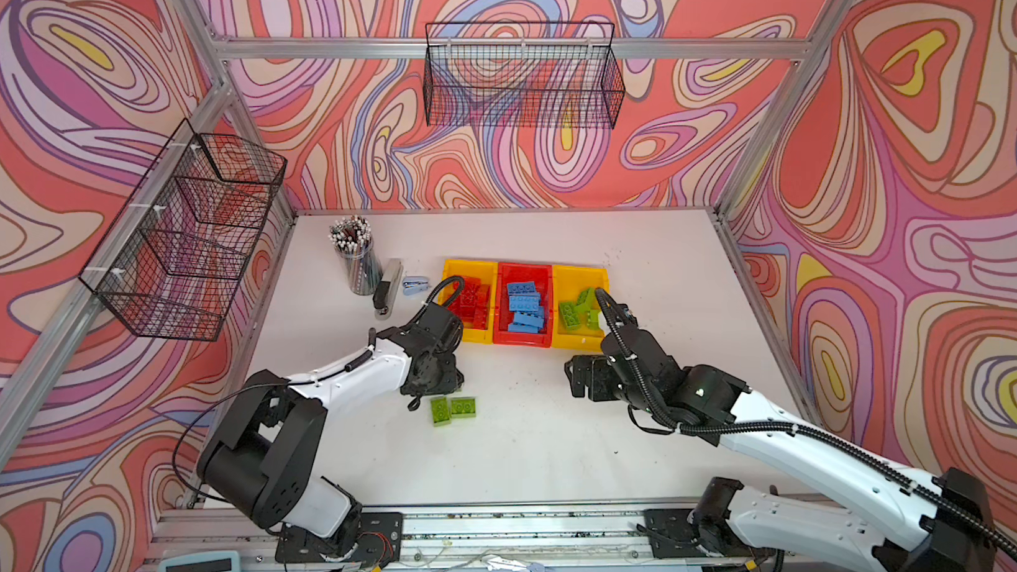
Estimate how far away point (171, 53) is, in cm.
82.7
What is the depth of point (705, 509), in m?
0.664
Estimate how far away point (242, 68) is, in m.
0.970
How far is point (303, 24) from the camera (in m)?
0.912
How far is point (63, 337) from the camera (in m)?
0.569
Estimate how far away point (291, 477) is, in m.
0.446
